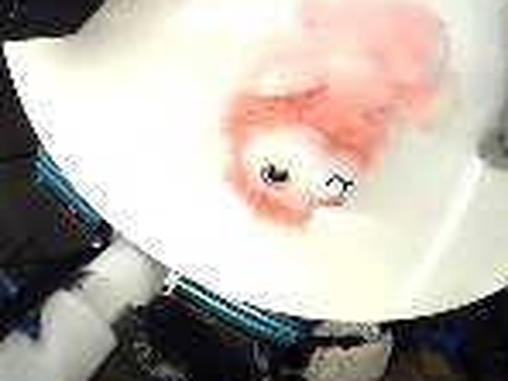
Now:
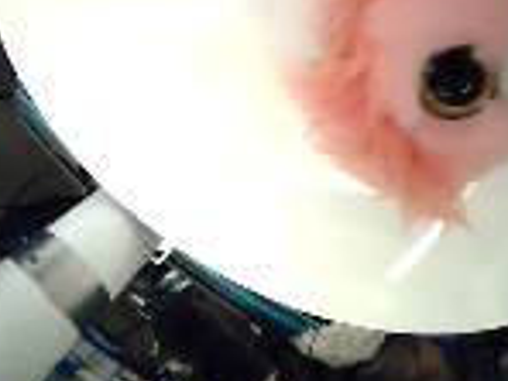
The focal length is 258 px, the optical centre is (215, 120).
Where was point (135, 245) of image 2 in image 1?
[151, 275]
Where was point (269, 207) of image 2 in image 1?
[237, 235]
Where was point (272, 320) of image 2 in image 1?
[266, 335]
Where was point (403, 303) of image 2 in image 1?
[345, 295]
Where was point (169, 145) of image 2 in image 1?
[172, 202]
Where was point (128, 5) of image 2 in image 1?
[140, 118]
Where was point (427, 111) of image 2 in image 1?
[269, 184]
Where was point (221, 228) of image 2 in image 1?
[210, 253]
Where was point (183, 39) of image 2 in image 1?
[176, 140]
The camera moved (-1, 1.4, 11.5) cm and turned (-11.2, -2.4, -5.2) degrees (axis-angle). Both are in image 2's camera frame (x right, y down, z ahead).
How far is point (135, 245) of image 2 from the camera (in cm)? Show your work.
Same point in image 1: (151, 275)
Lens distortion: too large to triangulate
Depth by eye ≈ 23.0 cm
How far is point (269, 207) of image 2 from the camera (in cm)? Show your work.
Same point in image 1: (237, 235)
Lens distortion: too large to triangulate
Depth by eye ≈ 16.4 cm
